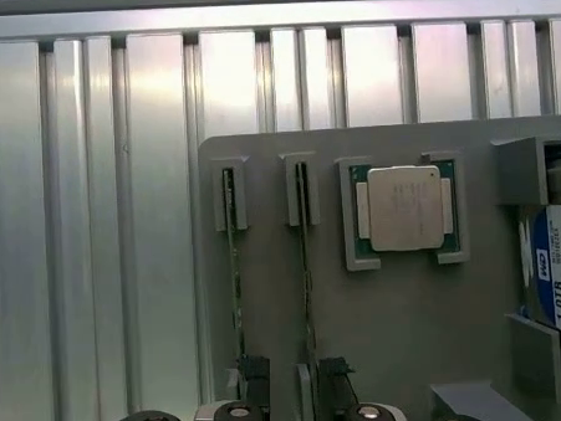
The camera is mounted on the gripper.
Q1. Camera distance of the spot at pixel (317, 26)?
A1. around 10.7 inches

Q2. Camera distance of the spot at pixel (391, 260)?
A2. around 10.4 inches

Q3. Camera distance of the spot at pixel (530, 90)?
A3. around 10.9 inches

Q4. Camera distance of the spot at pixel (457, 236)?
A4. around 10.1 inches

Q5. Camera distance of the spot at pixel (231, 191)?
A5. around 9.4 inches

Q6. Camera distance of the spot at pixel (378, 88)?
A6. around 10.7 inches

